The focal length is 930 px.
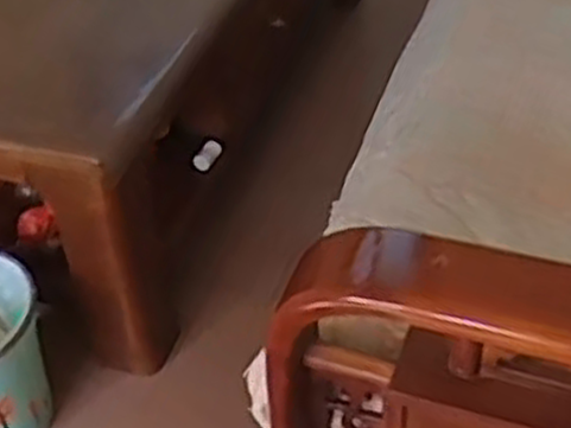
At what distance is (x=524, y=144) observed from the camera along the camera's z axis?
127.1cm

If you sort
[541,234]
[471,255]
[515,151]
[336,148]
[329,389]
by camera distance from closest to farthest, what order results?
[471,255]
[329,389]
[541,234]
[515,151]
[336,148]

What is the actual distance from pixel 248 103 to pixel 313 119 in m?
0.159

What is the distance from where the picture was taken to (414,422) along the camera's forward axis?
920mm

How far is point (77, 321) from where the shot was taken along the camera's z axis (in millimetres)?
1397

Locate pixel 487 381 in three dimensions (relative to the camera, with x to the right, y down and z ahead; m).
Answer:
(0.190, 0.157, 0.897)

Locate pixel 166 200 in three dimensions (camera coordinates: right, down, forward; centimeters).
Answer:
(-20.0, -2.2, 156.4)

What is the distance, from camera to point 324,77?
1.823 meters

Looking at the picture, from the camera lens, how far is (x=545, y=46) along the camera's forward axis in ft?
4.636

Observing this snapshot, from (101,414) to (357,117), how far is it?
760 mm

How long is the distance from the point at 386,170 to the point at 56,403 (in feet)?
2.004

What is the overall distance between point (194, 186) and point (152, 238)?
0.118m

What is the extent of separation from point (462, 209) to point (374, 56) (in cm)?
111.9

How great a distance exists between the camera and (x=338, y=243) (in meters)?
0.912

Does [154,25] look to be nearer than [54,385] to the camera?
No

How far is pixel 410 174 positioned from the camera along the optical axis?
3.987ft

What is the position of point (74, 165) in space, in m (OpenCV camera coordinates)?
(-0.272, -0.063, 1.186)

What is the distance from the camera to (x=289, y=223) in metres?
1.671

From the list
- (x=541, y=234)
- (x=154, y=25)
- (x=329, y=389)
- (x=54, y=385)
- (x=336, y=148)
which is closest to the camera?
(x=329, y=389)

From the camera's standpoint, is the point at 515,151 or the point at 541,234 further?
the point at 515,151

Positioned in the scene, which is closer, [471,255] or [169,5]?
[471,255]

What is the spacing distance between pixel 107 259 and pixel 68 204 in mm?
101

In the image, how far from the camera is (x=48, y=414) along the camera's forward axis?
1373 mm
